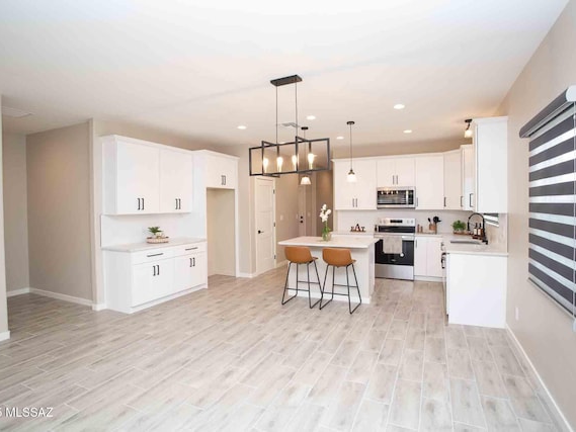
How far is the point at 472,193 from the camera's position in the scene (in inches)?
181

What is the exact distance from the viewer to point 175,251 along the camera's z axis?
5217mm

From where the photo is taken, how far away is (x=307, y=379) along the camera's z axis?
275 cm

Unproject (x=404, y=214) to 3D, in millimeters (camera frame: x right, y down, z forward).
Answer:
(2417, -19, 6782)

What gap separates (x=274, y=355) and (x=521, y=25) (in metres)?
3.41

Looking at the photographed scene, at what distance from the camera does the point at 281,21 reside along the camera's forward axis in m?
2.30

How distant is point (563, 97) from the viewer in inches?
77.4

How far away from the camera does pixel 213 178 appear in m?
6.08

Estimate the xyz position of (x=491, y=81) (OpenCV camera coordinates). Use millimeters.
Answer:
(2126, -1406, 3411)

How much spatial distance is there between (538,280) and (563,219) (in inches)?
30.2

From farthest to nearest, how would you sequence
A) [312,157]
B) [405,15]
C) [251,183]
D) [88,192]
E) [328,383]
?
[251,183], [88,192], [312,157], [328,383], [405,15]

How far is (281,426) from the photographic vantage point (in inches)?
85.3

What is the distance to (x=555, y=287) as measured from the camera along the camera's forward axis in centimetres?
224

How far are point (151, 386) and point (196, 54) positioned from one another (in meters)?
2.79

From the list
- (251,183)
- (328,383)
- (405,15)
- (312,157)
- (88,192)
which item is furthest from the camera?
(251,183)

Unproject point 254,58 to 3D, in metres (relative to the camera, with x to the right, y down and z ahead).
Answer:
(-0.29, -1.38, 2.85)

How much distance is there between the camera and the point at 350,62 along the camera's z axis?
2955 millimetres

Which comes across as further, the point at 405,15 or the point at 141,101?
the point at 141,101

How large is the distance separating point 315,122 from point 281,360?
342 cm

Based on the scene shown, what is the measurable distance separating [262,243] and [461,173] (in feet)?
13.4

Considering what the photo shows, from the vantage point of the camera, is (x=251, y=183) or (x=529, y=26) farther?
(x=251, y=183)

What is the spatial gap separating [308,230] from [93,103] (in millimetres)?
6909

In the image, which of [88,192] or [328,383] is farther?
[88,192]
